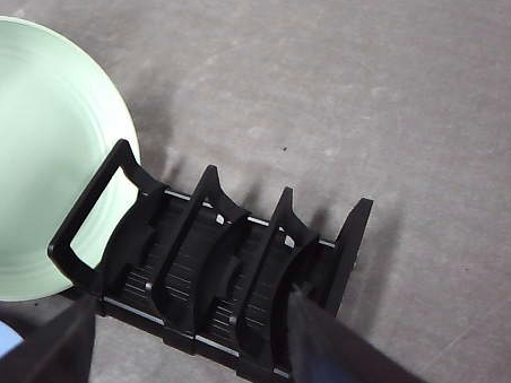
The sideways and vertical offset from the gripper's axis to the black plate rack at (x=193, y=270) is 3mm to the right and 124mm down.
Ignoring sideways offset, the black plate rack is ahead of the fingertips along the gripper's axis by 232mm.
